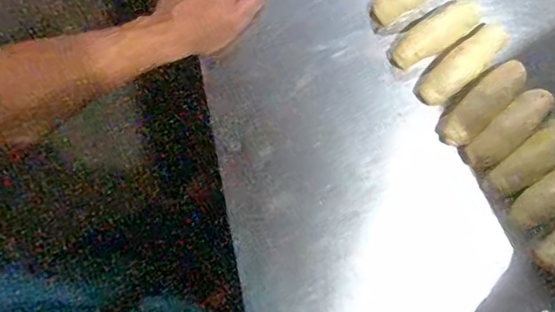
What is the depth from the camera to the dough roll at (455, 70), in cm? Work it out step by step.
Edges: (419, 99), (504, 29)
Physical size across the view ≈ 11.0 cm
Size in the image = √((504 − 419)² + (99 − 29)²) = 110 px
Focal length ≈ 530 px
Distance from the camera = focal length × physical size ÷ size in the image = 530 × 11.0 ÷ 110 = 53.0 cm
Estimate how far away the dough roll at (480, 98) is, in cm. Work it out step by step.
Edges: (442, 142), (521, 63)
Physical size across the view ≈ 11.0 cm
Size in the image = √((521 − 442)² + (142 − 63)²) = 112 px
Distance from the camera = focal length × physical size ÷ size in the image = 530 × 11.0 ÷ 112 = 52.1 cm
